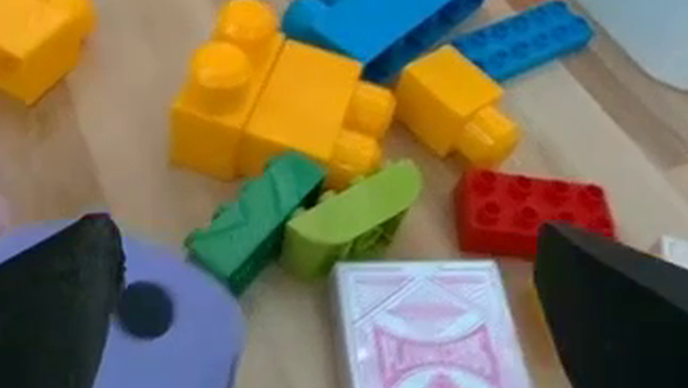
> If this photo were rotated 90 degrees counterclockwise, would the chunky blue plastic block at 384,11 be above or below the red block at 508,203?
Below
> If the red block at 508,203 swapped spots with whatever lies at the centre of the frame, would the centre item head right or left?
Right
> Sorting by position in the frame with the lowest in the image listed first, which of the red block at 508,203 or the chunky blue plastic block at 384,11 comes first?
The red block
